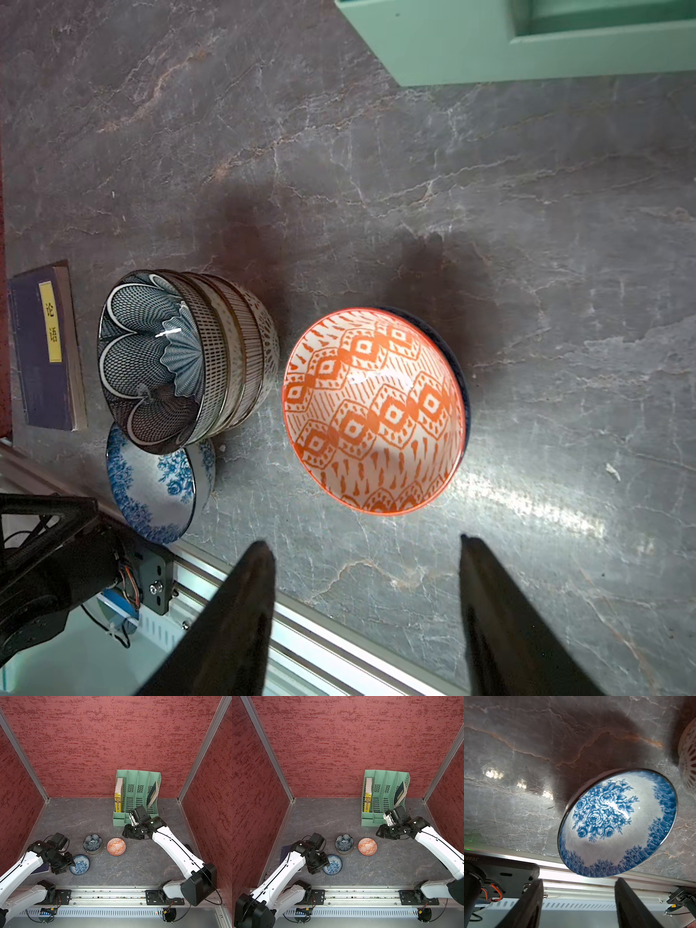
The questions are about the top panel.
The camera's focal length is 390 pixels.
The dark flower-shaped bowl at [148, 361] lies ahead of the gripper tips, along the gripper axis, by 20.0 cm.
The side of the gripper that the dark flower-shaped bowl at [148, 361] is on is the left.
